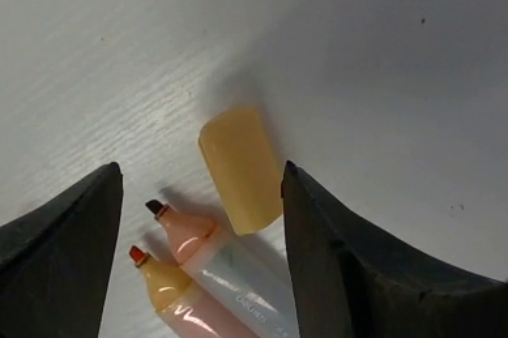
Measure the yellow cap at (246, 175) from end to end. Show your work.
Physical size ≈ 4.0 cm
Opposite edges: (222, 114), (266, 224)
Size in the image = √((266 - 222)² + (224 - 114)²) = 118 px
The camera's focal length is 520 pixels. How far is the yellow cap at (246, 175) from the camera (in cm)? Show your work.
Distance = focal length · physical size / size in the image = 520 · 4.0 / 118 = 17.6 cm
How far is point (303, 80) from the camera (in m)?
0.177
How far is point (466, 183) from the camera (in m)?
0.174
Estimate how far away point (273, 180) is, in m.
0.178
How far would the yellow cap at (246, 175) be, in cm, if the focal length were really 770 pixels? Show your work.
Distance = focal length · physical size / size in the image = 770 · 4.0 / 118 = 26.1 cm
